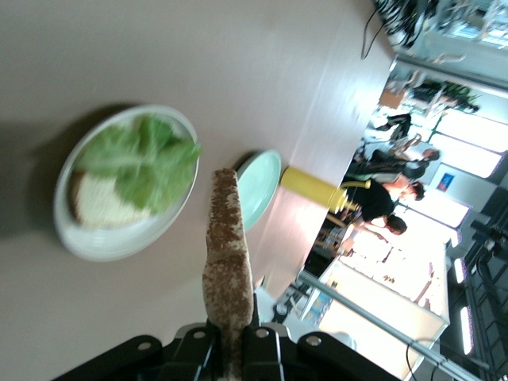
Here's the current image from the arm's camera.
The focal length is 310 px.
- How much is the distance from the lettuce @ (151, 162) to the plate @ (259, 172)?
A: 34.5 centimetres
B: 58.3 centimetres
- A
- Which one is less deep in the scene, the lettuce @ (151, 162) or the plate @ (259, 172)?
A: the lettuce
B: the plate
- A
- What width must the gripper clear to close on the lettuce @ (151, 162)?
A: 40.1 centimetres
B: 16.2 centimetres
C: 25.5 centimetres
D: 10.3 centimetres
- D
